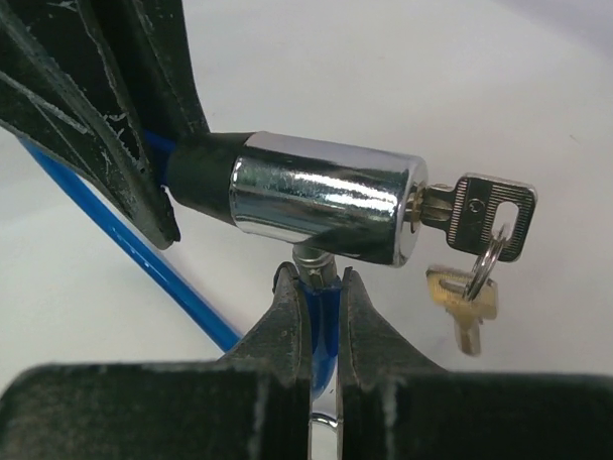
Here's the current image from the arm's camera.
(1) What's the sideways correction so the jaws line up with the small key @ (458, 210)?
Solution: For the small key @ (458, 210): 28 mm right.
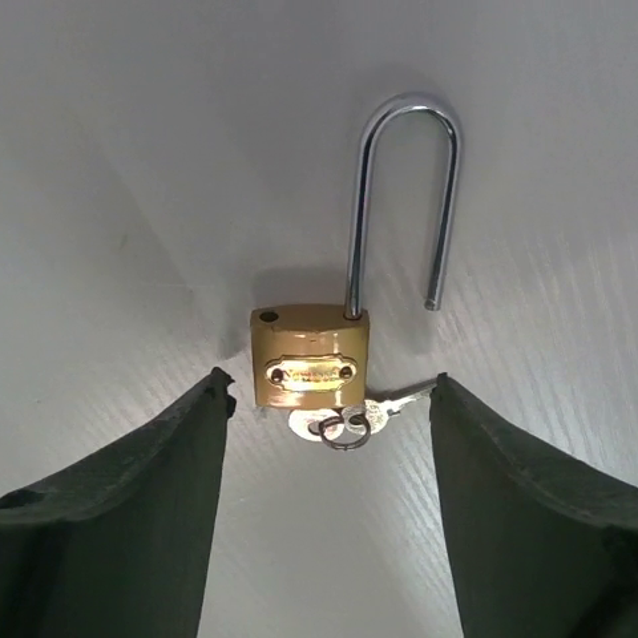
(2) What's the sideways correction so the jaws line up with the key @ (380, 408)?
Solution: For the key @ (380, 408): 14 mm right.
